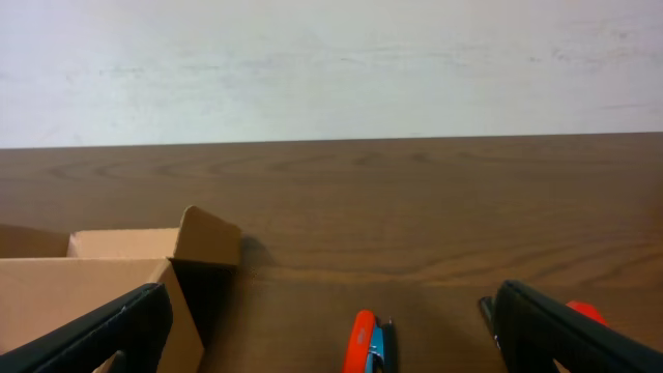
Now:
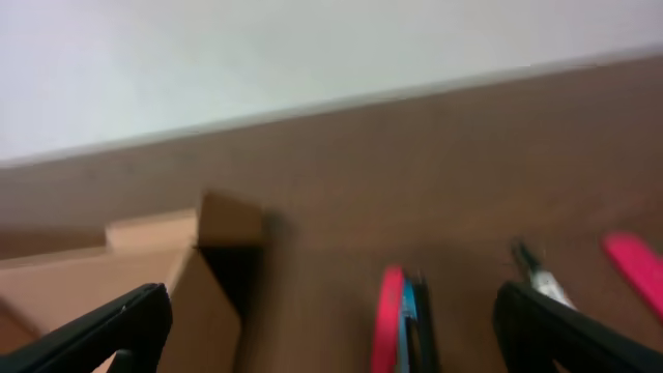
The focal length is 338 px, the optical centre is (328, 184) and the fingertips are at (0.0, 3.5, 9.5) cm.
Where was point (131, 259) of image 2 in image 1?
[97, 265]
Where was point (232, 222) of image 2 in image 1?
[210, 240]
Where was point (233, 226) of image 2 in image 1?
[210, 244]
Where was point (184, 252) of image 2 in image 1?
[161, 263]
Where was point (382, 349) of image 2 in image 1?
out of view
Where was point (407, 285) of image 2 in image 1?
[376, 323]
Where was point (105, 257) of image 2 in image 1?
[69, 259]
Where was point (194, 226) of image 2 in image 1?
[175, 238]
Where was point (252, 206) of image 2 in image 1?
[233, 226]
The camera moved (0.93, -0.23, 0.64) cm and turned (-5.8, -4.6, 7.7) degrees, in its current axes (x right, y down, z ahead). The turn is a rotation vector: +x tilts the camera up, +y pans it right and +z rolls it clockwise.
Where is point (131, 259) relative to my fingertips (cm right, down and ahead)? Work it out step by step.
In image 1: (97, 265)
Lens distortion: small
Corrected for the turn = (97, 265) rotated by (5.8, 4.6, -7.7) degrees = (149, 253)
Shift in x = 149 - 131 = 18 px
Pixels from centre = 149 - 328 = -179 px
Depth = (focal length × move right - pixels from centre × move ahead) / shift = (338 × 0.93 - (-179) × 0.64) / 18 = (314.34 - (-114.56)) / 18 = 428.9 / 18 = 23.8 cm
Right of the camera ≈ -14.1 cm
Down from the camera ≈ 5.3 cm
From the fingertips = (right, down, depth) - fingertips = (-14.1, 5.3, 23.8) - (0.0, 3.5, 9.5) = (-14.1, 1.8, 14.3) cm
Is that point where the fingertips would close? no
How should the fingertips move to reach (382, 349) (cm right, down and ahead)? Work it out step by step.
In image 1: out of view, so can't triangulate
Depth ≈ 22.7 cm
Right of the camera = (x - centre x) × depth / focal length = (382 - 328) × 22.7 / 338 = 3.6 cm
Down from the camera = (y - centre y) × depth / focal length = (349 - 184) × 22.7 / 338 = 11.1 cm
From the fingertips = (right, down, depth) - fingertips = (3.6, 11.1, 22.7) - (0.0, 3.5, 9.5) = (3.6, 7.6, 13.2) cm
Is that point where the fingertips would close? no
